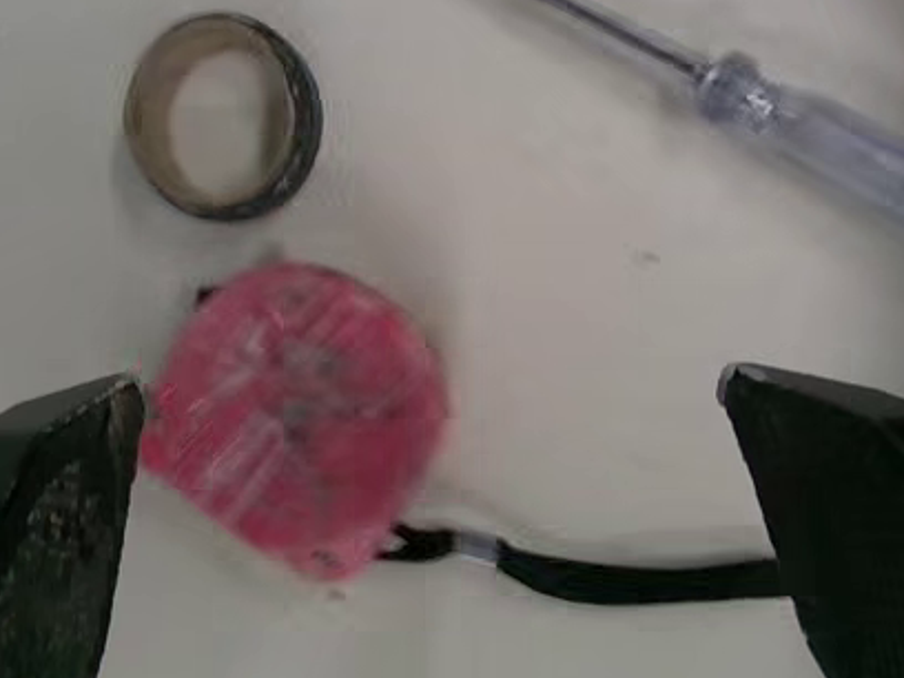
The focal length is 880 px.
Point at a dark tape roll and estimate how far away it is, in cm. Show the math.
Pixel: (204, 36)
Endpoints: (151, 45), (295, 189)
Size in the image = √((295 − 151)² + (189 − 45)²) = 204 px
Physical size ≈ 4.1 cm
Distance from the camera = focal length × physical size / size in the image = 880 × 4.1 / 204 = 17.7 cm
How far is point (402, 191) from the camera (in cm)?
16.4
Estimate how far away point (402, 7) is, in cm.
16.2
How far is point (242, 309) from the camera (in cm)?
15.5
